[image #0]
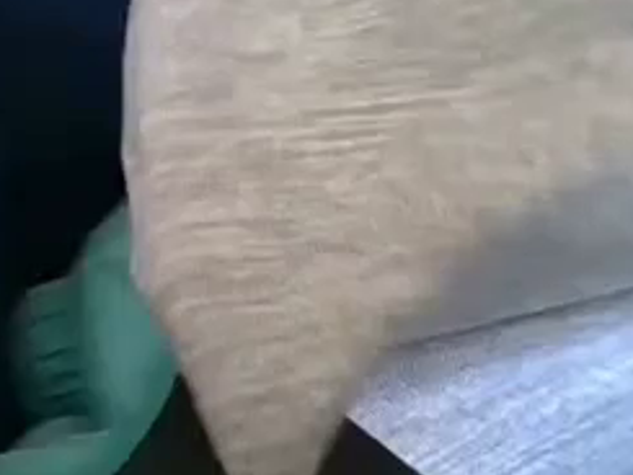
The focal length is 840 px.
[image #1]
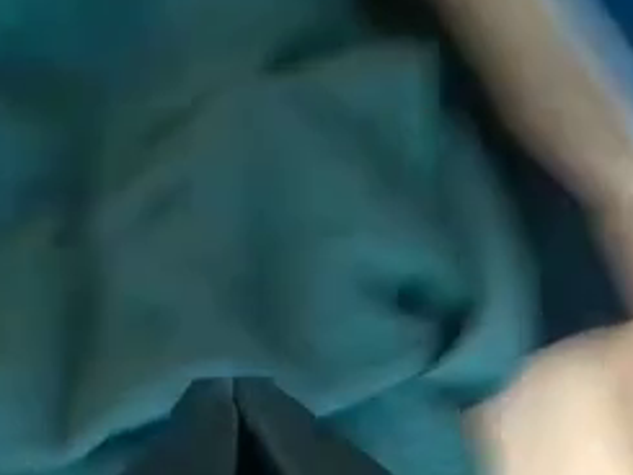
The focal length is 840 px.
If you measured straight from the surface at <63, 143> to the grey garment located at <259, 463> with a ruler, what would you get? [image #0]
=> 253 millimetres.
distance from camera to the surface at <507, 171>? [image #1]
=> 391 millimetres.
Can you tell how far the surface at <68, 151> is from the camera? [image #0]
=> 314 millimetres.
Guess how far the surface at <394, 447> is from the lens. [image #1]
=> 320 millimetres.
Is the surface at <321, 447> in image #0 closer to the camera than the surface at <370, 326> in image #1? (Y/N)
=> Y.
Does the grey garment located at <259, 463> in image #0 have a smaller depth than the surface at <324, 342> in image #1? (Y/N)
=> Y.
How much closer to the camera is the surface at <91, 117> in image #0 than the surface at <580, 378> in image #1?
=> 49 millimetres.
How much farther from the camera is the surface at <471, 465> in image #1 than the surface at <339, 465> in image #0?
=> 257 millimetres.
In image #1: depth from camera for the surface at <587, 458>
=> 343 millimetres.
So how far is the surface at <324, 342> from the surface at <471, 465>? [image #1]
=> 83 millimetres.
